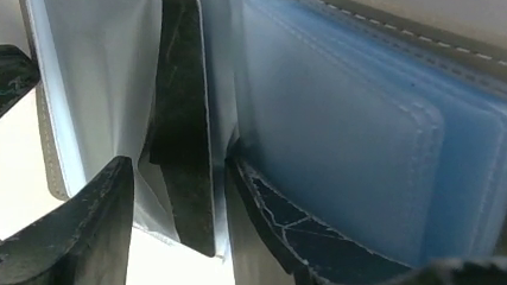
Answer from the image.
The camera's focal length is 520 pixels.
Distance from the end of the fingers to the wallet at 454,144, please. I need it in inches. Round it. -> Close to 3 in.
